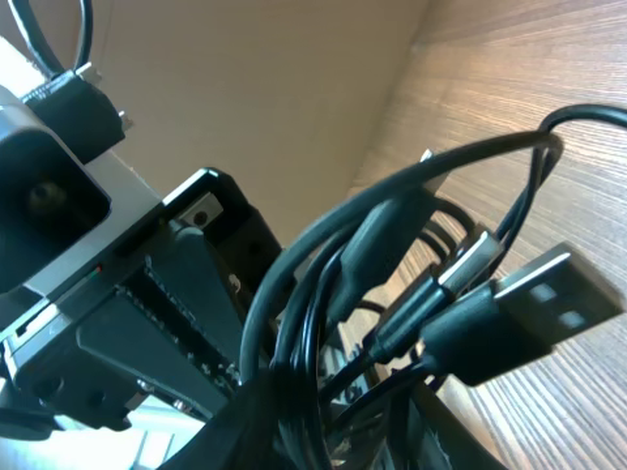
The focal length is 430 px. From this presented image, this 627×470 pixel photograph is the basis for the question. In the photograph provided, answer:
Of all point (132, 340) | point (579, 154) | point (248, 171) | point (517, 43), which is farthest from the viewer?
point (248, 171)

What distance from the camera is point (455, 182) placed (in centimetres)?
53.6

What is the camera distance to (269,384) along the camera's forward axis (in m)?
0.087

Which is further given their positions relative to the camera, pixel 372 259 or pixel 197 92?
pixel 197 92

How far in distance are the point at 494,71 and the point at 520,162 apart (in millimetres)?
167

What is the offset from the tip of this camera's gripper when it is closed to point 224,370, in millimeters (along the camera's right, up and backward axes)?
(-33, -8, -40)

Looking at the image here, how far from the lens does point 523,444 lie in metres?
0.324

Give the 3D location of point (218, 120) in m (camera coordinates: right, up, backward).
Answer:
(-0.186, 0.227, -0.851)

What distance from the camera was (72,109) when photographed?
0.130 m

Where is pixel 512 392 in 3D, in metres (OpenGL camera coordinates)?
(0.170, -0.134, -0.350)

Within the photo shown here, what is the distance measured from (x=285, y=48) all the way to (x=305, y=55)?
0.039m

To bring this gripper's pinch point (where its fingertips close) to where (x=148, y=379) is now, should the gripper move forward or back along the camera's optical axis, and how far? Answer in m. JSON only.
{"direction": "forward", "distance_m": 0.036}

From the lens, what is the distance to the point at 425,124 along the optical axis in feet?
2.213

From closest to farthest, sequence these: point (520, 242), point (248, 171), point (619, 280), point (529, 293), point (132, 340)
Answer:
1. point (529, 293)
2. point (132, 340)
3. point (619, 280)
4. point (520, 242)
5. point (248, 171)

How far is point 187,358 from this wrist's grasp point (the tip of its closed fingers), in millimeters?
58

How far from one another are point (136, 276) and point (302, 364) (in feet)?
0.241

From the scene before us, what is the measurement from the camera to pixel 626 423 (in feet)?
0.838

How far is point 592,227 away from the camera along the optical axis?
1.055 feet

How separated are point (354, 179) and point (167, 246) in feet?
2.677

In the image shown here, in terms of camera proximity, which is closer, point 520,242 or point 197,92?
point 520,242

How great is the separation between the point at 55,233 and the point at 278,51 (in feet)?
2.543

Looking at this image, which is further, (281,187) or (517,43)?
(281,187)

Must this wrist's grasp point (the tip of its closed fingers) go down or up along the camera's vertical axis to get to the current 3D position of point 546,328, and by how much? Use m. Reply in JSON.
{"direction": "up", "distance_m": 0.018}

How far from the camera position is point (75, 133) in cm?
13.3

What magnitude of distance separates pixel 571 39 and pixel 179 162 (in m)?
0.707

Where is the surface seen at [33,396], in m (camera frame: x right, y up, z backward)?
(-0.089, -0.051, -0.139)

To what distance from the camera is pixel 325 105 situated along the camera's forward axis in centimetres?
86.6
